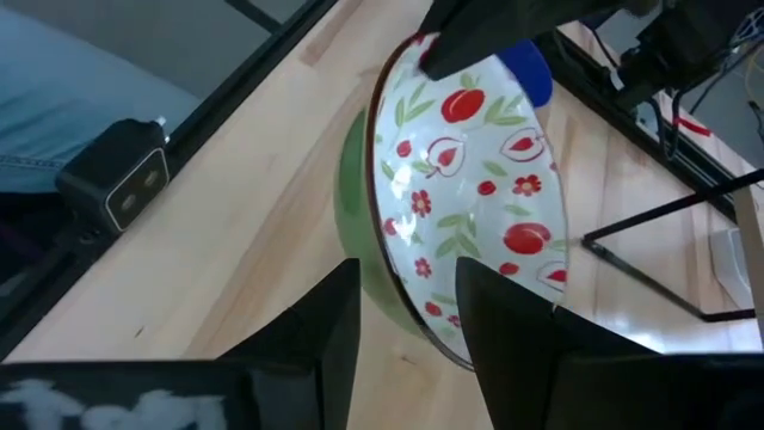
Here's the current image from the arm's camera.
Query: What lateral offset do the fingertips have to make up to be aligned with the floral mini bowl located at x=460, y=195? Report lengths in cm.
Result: 2.7 cm right.
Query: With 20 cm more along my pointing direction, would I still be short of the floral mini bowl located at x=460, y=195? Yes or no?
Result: No.
